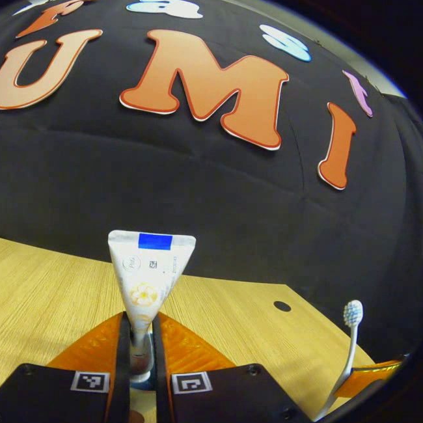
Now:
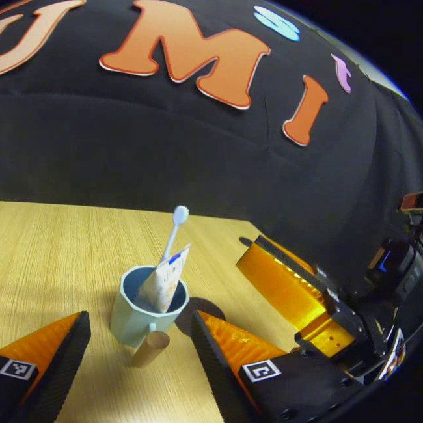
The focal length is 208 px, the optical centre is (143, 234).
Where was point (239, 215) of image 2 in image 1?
[275, 278]
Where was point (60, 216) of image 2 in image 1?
[74, 266]
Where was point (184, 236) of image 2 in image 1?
[210, 302]
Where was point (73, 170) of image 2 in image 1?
[94, 219]
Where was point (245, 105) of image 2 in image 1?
[276, 145]
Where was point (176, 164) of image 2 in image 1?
[204, 219]
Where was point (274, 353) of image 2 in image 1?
on the gripper
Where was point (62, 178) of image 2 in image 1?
[81, 226]
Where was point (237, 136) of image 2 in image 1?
[271, 185]
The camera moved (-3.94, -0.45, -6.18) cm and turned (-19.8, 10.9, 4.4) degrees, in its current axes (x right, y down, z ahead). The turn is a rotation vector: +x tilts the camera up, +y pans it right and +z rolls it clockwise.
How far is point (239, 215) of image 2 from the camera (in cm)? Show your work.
In image 1: (275, 278)
Lens distortion: too large to triangulate
Depth ≈ 72.2 cm
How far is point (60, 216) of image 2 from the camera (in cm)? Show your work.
In image 1: (74, 266)
Lens distortion: too large to triangulate
Depth ≈ 51.3 cm
